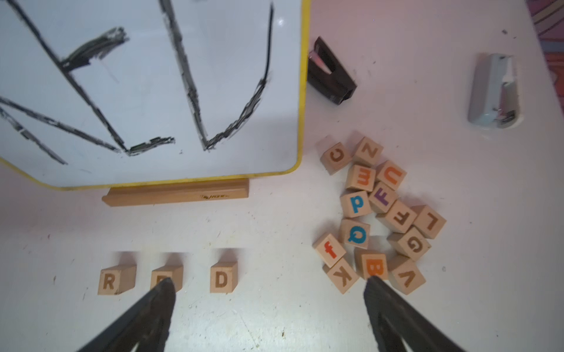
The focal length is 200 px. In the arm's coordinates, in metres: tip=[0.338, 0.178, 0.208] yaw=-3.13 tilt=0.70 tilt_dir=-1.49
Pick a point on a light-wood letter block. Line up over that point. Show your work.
Light-wood letter block: pixel (224, 277)
Going straight down, the gripper lands at: (282, 246)
Error right in the image: about -0.076 m
Error up in the image: about -0.035 m
Image right, in the arm's axes = (cos(yaw), sin(yaw)) = (cos(-3.13), sin(-3.13)) = (-1.000, -0.012)
Image up, in the arm's axes = (-sin(yaw), cos(yaw)) = (0.012, -1.000)
Move = error right * image right + error up * image up = -0.076 * (-1.000, -0.012) + (-0.035) * (0.012, -1.000) = (0.076, 0.036) m
Goal = tip + move = (0.338, 0.178) + (0.076, 0.036) = (0.414, 0.214) m
Length of the move = sqrt(0.076^2 + 0.036^2) = 0.084 m
Already lined up (within 0.02 m)? 0.084 >= 0.02, so no
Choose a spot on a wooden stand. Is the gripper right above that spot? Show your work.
Wooden stand: pixel (228, 188)
Going straight down, the gripper lands at: (282, 246)
Error right in the image: about -0.069 m
Error up in the image: about 0.071 m
Image right, in the arm's axes = (cos(yaw), sin(yaw)) = (cos(-3.13), sin(-3.13)) = (-1.000, -0.012)
Image up, in the arm's axes = (-sin(yaw), cos(yaw)) = (0.012, -1.000)
Move = error right * image right + error up * image up = -0.069 * (-1.000, -0.012) + 0.071 * (0.012, -1.000) = (0.070, -0.070) m
Goal = tip + move = (0.338, 0.178) + (0.070, -0.070) = (0.408, 0.108) m
Length of the move = sqrt(0.070^2 + (-0.070)^2) = 0.099 m
Lined up (within 0.02 m)? 0.099 >= 0.02, so no
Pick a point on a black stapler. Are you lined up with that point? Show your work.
Black stapler: pixel (332, 81)
Going straight down, the gripper lands at: (282, 246)
Error right in the image: about 0.079 m
Error up in the image: about 0.235 m
Image right, in the arm's axes = (cos(yaw), sin(yaw)) = (cos(-3.13), sin(-3.13)) = (-1.000, -0.012)
Image up, in the arm's axes = (-sin(yaw), cos(yaw)) = (0.012, -1.000)
Move = error right * image right + error up * image up = 0.079 * (-1.000, -0.012) + 0.235 * (0.012, -1.000) = (-0.076, -0.236) m
Goal = tip + move = (0.338, 0.178) + (-0.076, -0.236) = (0.262, -0.058) m
Length of the move = sqrt((-0.076)^2 + (-0.236)^2) = 0.248 m
Lined up (within 0.02 m)? 0.248 >= 0.02, so no
